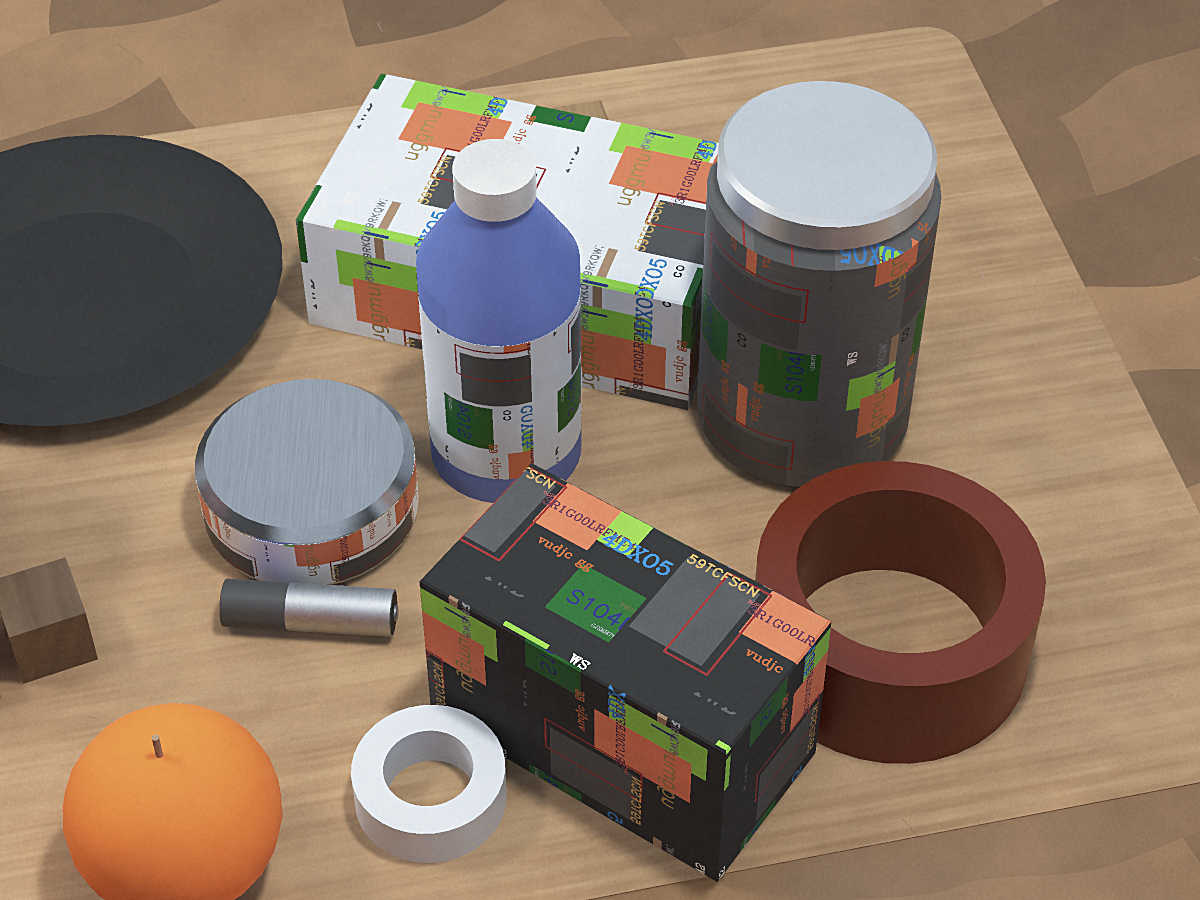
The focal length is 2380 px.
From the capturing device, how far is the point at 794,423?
91.8 cm

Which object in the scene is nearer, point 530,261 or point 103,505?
point 530,261

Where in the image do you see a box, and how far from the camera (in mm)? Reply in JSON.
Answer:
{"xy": [626, 667], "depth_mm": 794}

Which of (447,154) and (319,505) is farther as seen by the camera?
(447,154)

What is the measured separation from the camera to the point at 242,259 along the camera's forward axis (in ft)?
3.35

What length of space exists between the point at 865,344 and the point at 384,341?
0.736ft

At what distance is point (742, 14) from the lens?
45.44 inches

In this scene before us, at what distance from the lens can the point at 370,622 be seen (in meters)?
0.89

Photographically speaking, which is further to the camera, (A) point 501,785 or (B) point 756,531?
(B) point 756,531

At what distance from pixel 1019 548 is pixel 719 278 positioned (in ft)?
0.49

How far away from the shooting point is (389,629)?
35.10 inches

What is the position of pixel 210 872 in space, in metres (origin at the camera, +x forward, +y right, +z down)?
(0.783, -0.128, 0.139)

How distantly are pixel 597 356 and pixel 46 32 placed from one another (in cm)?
35.6

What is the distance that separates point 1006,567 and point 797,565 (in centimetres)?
7.6

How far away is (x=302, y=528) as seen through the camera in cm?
89.3

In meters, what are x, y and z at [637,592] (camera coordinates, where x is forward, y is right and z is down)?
(0.815, 0.013, 0.049)

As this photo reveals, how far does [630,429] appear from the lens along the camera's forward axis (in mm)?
973

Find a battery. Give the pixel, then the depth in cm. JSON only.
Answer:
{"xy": [308, 607], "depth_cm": 89.1}

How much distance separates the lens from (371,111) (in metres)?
1.01
